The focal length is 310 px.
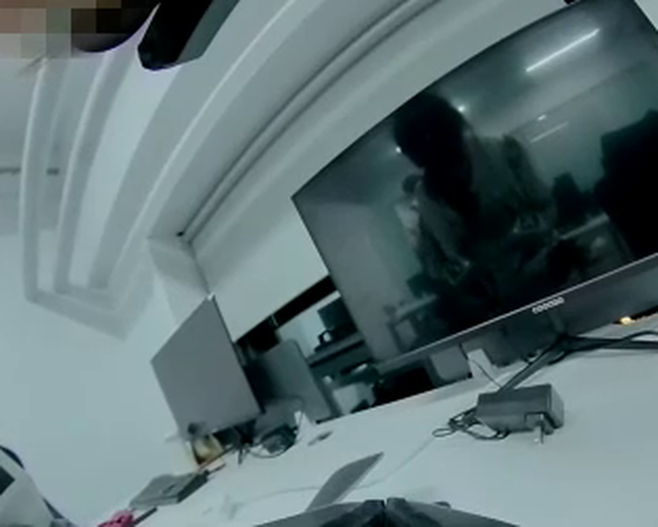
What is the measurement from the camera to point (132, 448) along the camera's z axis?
4.901 feet

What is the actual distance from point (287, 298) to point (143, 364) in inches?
45.38

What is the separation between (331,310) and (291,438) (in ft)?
1.720

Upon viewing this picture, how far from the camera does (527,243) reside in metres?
0.370

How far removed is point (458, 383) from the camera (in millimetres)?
561

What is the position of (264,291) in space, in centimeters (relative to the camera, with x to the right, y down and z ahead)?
(-26.2, 10.8, 128.8)

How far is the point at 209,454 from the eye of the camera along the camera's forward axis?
1.037 meters

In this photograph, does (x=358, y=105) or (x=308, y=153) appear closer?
(x=358, y=105)

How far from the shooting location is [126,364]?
1.745 meters

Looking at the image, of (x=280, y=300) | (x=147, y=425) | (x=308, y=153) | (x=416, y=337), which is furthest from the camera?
(x=147, y=425)

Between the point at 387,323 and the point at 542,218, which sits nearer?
the point at 542,218

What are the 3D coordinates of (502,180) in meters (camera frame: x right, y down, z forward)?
(0.220, -0.118, 0.385)

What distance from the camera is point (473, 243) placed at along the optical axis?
0.413 meters

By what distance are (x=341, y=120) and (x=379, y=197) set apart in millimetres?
647

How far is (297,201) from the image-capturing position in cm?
58.6

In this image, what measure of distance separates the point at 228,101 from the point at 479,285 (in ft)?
3.257

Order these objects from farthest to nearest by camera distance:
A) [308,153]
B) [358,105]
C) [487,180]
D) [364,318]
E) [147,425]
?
[147,425] → [308,153] → [358,105] → [364,318] → [487,180]

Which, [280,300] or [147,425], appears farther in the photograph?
[147,425]

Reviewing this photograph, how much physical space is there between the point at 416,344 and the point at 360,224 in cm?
21.1

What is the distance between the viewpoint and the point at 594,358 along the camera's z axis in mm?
334

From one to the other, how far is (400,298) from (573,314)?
0.950 ft

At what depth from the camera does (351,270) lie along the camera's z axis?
53.1cm

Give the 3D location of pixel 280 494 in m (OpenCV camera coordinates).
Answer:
(-0.093, 0.367, 0.427)
